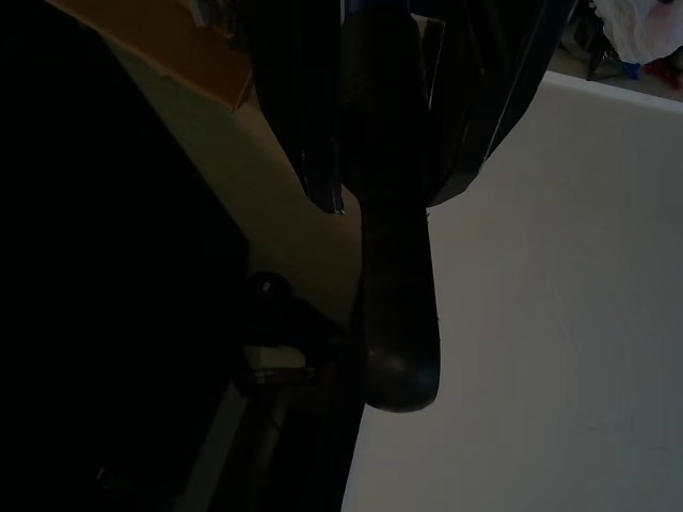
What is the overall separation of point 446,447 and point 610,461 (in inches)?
5.76

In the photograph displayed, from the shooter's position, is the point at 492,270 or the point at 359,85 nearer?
the point at 359,85

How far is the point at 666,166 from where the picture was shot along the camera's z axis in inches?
22.63

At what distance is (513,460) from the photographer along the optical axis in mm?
369

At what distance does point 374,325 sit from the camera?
7.1 cm

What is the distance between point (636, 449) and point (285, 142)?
1.464ft

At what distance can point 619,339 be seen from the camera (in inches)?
17.15

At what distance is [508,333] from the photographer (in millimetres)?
434

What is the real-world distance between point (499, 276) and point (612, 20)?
38.0cm

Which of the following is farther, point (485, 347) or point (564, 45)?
point (564, 45)

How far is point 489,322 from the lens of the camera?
1.440ft

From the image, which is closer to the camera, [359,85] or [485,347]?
[359,85]

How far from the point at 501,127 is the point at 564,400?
1.315 ft

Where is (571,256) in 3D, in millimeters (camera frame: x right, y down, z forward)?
(263, -8, 488)

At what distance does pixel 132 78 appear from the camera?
2.950ft

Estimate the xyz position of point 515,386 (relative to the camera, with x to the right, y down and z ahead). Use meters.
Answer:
(0.165, 0.118, 0.405)

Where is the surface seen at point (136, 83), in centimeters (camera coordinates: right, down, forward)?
(-44.5, -38.6, 90.9)

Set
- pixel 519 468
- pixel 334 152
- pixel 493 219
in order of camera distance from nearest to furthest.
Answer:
pixel 334 152 < pixel 519 468 < pixel 493 219

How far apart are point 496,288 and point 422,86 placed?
0.398 metres

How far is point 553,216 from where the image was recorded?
0.517m

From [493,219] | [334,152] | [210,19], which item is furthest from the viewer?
[210,19]

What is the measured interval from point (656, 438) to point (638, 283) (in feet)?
0.557

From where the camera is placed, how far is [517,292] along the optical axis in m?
0.459
